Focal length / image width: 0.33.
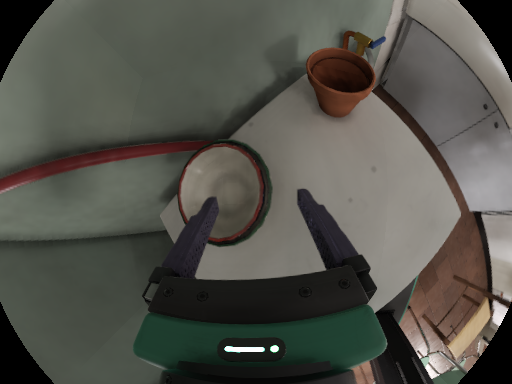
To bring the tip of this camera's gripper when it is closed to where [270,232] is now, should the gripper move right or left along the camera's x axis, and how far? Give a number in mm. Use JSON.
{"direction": "right", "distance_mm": 25}

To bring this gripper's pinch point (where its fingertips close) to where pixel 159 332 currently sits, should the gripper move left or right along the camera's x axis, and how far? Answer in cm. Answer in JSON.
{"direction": "left", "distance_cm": 3.3}

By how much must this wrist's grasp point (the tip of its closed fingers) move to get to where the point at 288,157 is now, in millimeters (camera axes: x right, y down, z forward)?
(57, -71, 127)

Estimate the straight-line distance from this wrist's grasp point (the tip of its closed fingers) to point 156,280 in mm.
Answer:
120

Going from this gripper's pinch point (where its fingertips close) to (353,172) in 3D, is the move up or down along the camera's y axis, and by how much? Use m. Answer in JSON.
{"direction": "up", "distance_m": 0.042}

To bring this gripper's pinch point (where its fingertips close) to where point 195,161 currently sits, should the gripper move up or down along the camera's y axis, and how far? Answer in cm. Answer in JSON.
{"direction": "up", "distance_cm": 6.0}

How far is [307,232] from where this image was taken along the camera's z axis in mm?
274

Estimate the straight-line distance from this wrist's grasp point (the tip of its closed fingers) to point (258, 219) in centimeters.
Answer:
9.9

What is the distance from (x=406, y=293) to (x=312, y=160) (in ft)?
3.021

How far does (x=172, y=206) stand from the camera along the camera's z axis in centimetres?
36.8

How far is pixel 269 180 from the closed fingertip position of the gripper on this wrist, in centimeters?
6.6

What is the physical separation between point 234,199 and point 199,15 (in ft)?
1.003

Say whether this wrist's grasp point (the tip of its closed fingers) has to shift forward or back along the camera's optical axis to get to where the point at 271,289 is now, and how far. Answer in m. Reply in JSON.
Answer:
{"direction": "back", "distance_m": 0.115}

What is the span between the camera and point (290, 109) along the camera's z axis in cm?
30.0

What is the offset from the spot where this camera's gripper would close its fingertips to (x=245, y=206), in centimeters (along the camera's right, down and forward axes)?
(-1.9, 1.7, 12.0)

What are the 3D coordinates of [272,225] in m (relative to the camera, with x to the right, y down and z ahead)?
(0.029, 0.060, 0.293)

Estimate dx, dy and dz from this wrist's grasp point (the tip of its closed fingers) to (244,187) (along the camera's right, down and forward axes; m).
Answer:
(-0.021, -0.016, 0.125)

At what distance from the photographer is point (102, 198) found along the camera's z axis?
0.254 meters

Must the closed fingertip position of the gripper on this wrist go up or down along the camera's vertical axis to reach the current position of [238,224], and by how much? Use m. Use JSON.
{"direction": "down", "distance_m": 0.044}

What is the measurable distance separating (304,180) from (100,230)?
519 mm
